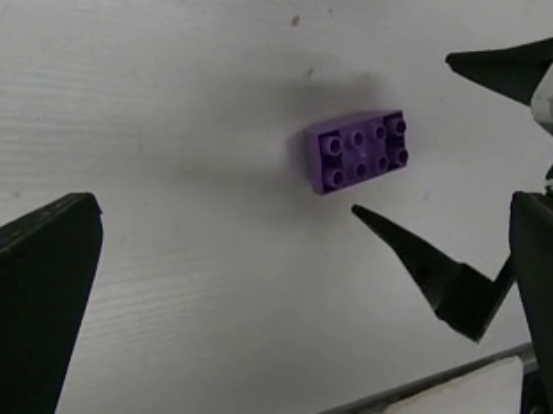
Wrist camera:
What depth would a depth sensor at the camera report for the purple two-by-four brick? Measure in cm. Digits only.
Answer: 35.1
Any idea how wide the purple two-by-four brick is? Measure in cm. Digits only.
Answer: 3.3
